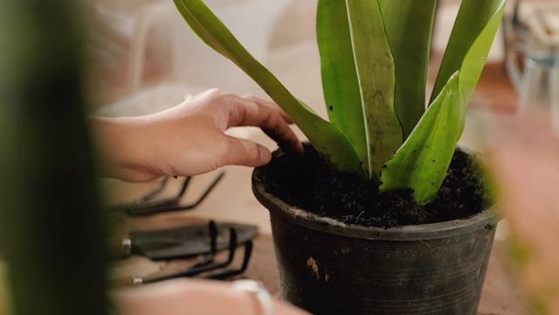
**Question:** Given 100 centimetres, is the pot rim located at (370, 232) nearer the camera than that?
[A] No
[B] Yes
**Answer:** [B] Yes

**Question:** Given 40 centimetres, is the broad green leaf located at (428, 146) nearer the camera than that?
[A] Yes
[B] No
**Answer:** [B] No

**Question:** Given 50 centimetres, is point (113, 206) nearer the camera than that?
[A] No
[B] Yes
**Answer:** [B] Yes

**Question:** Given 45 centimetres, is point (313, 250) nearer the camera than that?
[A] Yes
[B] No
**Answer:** [B] No

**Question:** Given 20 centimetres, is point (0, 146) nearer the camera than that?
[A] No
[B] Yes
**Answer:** [A] No

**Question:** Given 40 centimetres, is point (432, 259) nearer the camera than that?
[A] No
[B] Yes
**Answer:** [A] No

